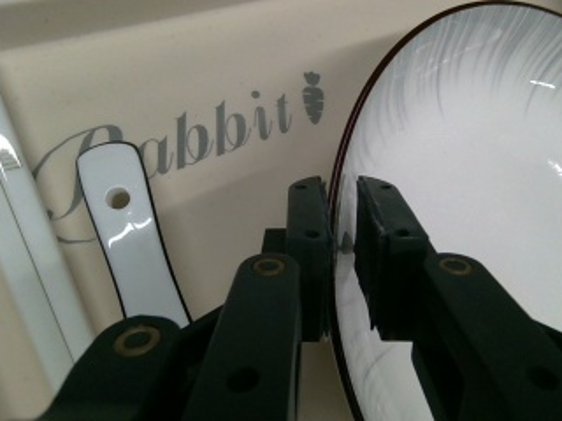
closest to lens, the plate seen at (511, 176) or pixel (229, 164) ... pixel (229, 164)
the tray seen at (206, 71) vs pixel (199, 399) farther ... tray seen at (206, 71)
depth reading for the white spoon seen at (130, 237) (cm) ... 12
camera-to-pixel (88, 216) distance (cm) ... 12
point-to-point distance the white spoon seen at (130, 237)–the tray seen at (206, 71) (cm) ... 6
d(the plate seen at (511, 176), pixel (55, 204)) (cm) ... 16
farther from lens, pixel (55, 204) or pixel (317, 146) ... pixel (317, 146)
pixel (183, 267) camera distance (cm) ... 12
